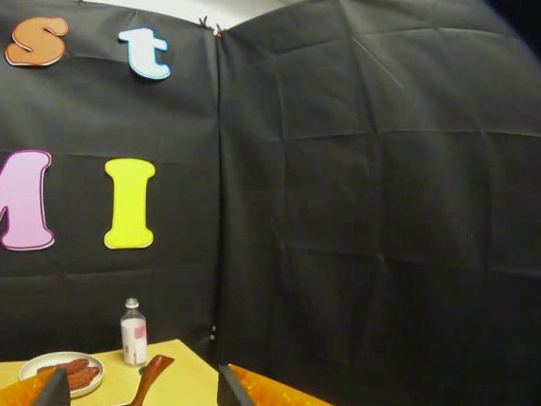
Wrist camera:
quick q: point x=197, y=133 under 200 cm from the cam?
Yes
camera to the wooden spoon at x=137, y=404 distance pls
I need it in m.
Roughly 0.311 m
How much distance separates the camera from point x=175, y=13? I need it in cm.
Roughly 114.5 cm
